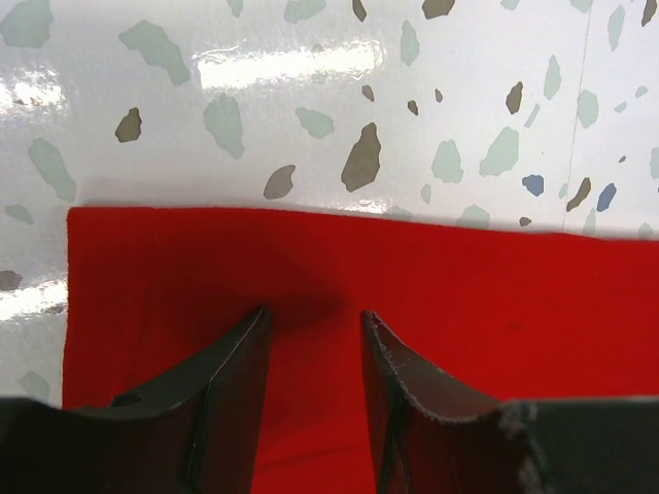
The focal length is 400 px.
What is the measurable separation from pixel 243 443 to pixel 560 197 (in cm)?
18.2

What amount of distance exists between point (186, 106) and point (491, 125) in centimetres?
11.9

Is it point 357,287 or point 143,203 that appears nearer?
point 143,203

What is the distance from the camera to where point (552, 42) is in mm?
165

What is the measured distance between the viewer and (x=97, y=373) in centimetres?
12.9

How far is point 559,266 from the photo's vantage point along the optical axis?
0.674ft

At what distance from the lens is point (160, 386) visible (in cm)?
7.8

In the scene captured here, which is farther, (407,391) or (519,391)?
(519,391)

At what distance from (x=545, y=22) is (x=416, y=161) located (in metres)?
0.078

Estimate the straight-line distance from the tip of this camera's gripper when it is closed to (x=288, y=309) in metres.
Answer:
0.011

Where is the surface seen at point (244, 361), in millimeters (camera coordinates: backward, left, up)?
(-100, 23, -28)

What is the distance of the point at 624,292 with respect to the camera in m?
0.235

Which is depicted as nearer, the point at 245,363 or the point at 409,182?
the point at 245,363

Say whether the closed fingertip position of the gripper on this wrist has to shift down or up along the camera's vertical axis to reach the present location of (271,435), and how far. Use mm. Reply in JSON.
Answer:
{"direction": "down", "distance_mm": 52}

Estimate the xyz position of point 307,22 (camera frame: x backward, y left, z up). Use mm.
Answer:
(-125, 9, 71)

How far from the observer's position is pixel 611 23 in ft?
0.569

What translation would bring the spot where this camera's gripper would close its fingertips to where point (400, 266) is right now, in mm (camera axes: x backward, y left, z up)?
(-18, -34, 18)

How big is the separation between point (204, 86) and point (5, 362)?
0.104 m

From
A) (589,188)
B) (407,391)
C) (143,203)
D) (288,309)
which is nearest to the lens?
(407,391)

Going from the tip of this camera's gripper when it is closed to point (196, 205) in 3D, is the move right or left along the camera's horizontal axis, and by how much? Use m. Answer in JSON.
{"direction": "left", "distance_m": 0.037}

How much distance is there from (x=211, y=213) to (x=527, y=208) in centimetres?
14.5

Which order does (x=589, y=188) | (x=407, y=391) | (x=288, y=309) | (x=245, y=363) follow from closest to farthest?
(x=407, y=391) < (x=245, y=363) < (x=288, y=309) < (x=589, y=188)

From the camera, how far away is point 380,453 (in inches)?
3.53

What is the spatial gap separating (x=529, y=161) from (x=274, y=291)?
128 mm

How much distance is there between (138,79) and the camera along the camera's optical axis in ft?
0.367

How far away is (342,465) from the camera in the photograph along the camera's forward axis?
186 mm

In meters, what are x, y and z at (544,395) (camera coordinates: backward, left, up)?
(-0.231, -0.121, -0.084)
